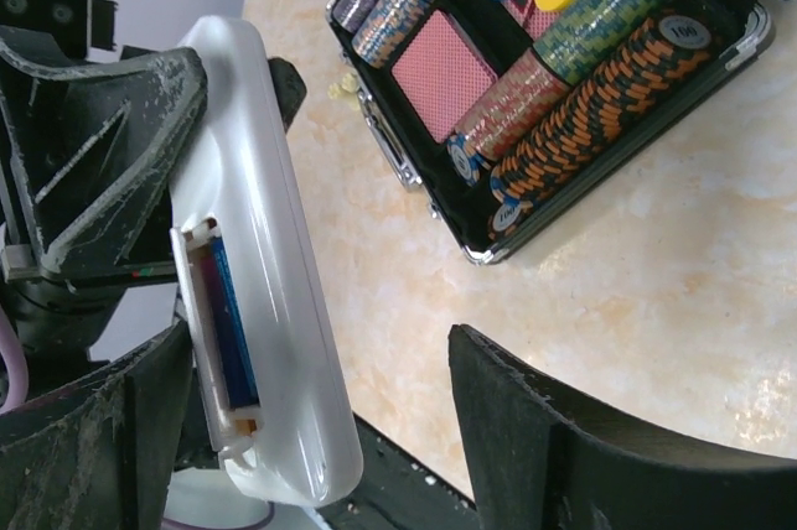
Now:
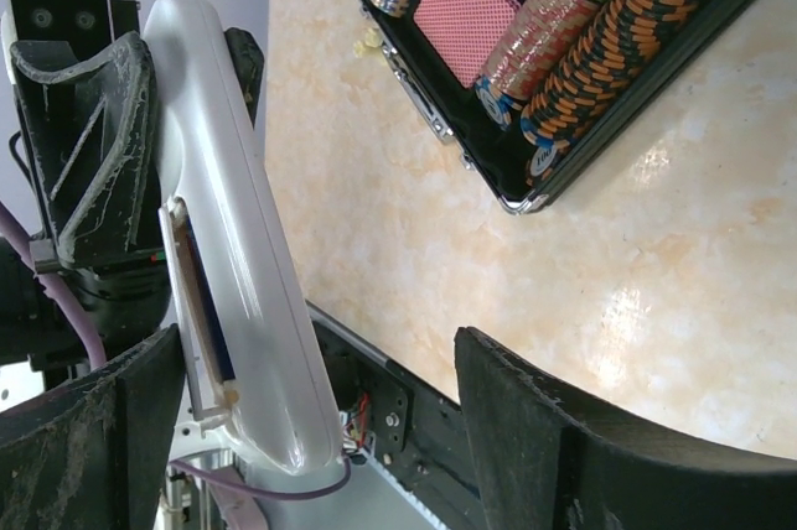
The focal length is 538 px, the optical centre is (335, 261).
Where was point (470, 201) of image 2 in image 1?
[427, 247]
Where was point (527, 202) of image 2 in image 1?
[489, 254]
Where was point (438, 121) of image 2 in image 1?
[408, 169]
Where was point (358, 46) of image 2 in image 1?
[334, 88]
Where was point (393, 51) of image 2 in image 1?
[369, 98]
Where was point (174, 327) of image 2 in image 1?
moved
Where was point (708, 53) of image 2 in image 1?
[657, 143]
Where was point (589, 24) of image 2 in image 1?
[561, 102]
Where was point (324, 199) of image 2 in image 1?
hidden
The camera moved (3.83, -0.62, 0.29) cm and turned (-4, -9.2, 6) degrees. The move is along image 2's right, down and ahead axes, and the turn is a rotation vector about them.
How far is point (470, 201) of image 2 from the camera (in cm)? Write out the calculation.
Same point in image 1: (427, 247)
Lens distortion: small
Without the rotation = (427, 247) rotated by (4, 9.2, -6) degrees = (516, 193)
Disparity in x = 516 − 470 = 46 px
Pixels from centre = 516 − 335 = 181 px
Depth = (focal length × move right − pixels from centre × move ahead) / disparity = (538 × 3.83 − 181 × 0.29) / 46 = (2060.54 − 52.49) / 46 = 2008.05 / 46 = 43.7 cm
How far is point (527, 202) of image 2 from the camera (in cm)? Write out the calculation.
Same point in image 1: (489, 254)
Lens distortion: small
Without the rotation = (489, 254) rotated by (4, 9.2, -6) degrees = (585, 193)
Disparity in x = 585 − 527 = 58 px
Pixels from centre = 585 − 335 = 250 px
Depth = (focal length × move right − pixels from centre × move ahead) / disparity = (538 × 3.83 − 250 × 0.29) / 58 = (2060.54 − 72.5) / 58 = 1988.04 / 58 = 34.3 cm
